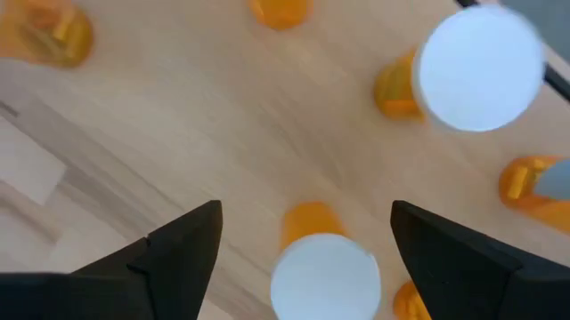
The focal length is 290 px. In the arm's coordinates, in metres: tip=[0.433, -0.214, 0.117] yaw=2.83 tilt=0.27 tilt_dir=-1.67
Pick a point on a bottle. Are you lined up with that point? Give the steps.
Bottle: at (280, 13)
Spot straight below the gripper: (306, 180)
Offset right in the image ≈ -0.015 m
Offset up in the image ≈ 0.094 m
Image right, in the arm's axes = (cos(yaw), sin(yaw)) = (cos(2.83), sin(2.83)) = (-0.952, 0.307)
Image up, in the arm's axes = (-sin(yaw), cos(yaw)) = (-0.307, -0.952)
Move = offset right · image right + offset up · image up = -0.015 · (-0.952, 0.307) + 0.094 · (-0.307, -0.952) = (-0.015, -0.094) m
Target = tip + move = (0.433, -0.214) + (-0.015, -0.094) = (0.418, -0.308) m
Length of the move = √((-0.015)² + (-0.094)²) = 0.095 m
Lined up (within 0.02 m)? 0.095 ≥ 0.02, so no
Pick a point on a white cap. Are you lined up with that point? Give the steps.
White cap: at (325, 279)
Spot straight below the gripper: (306, 180)
Offset right in the image ≈ 0.006 m
Offset up in the image ≈ -0.029 m
Image right, in the arm's axes = (cos(yaw), sin(yaw)) = (cos(2.83), sin(2.83)) = (-0.952, 0.307)
Image up, in the arm's axes = (-sin(yaw), cos(yaw)) = (-0.307, -0.952)
Move = offset right · image right + offset up · image up = 0.006 · (-0.952, 0.307) + (-0.029) · (-0.307, -0.952) = (0.003, 0.029) m
Target = tip + move = (0.433, -0.214) + (0.003, 0.029) = (0.436, -0.185) m
Length of the move = √(0.003² + 0.029²) = 0.029 m
Lined up (within 0.02 m)? 0.029 ≥ 0.02, so no
